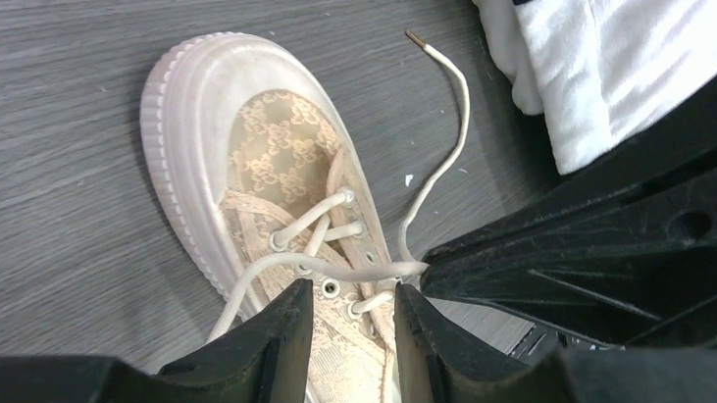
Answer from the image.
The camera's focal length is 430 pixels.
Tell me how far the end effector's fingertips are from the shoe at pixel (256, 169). About 7.2 cm.
